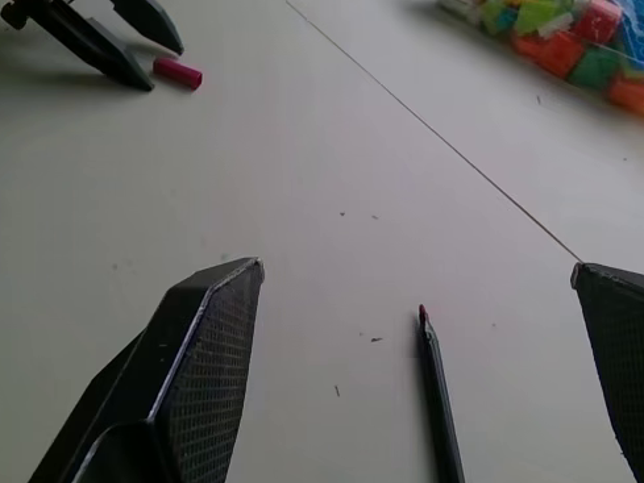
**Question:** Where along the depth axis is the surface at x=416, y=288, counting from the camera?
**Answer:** 30.0 cm

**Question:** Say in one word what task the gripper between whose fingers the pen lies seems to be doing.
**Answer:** Grasping

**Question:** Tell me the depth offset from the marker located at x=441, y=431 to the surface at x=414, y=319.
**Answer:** 4.8 cm

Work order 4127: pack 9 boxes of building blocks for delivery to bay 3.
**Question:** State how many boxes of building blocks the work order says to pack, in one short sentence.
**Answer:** The work order says to pack 9 boxes of building blocks.

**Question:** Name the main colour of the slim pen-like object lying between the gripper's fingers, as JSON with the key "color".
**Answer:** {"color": "black"}

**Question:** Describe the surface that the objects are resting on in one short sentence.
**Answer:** The objects are on a plain white or light grey tabletop with a thin dark line across it and a few small marks.

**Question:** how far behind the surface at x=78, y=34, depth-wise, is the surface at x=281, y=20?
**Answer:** 14.3 cm

